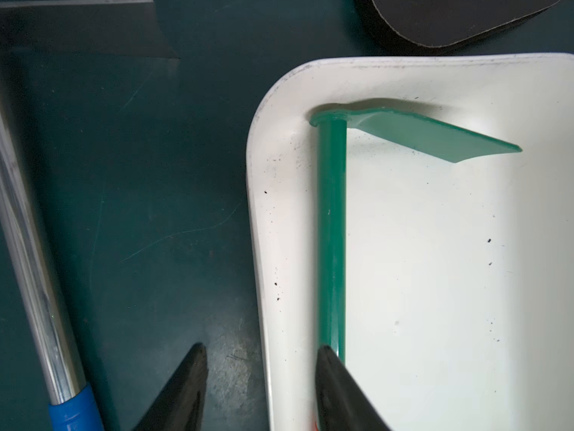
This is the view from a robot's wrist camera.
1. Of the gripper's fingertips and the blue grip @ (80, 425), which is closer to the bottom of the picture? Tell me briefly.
The blue grip @ (80, 425) is closer to the bottom edge than the gripper's fingertips.
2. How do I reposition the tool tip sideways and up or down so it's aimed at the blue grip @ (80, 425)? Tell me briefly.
About 12.4 centimetres to the left and 11.0 centimetres down.
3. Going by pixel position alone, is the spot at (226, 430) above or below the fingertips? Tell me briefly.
In the 2D image, the spot at (226, 430) is below the fingertips.
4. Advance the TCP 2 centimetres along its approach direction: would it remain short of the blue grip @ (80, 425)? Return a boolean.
true
